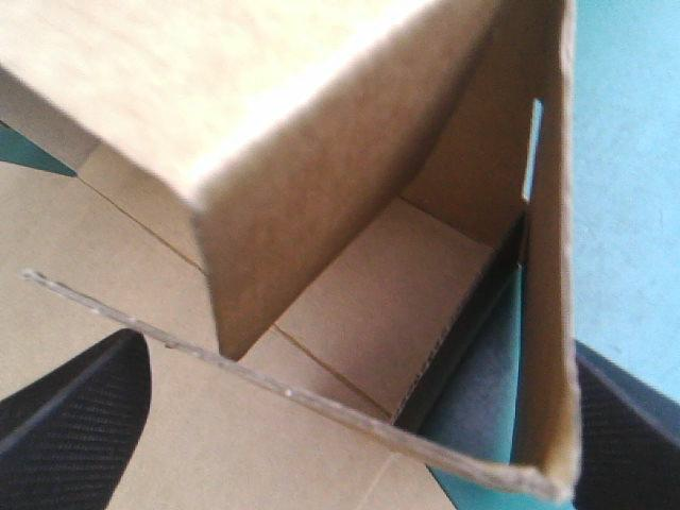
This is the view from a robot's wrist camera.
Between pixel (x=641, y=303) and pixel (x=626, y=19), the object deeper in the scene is pixel (x=626, y=19).
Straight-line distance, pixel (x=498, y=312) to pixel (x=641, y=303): 0.063 metres.
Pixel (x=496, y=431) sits 0.240 metres from the camera.
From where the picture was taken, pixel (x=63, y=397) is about 0.087 metres away.
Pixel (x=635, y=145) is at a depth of 0.269 metres.
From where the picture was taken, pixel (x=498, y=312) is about 0.257 metres away.
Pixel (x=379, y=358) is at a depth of 0.263 metres.
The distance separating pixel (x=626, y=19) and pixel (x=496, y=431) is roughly 0.232 metres.
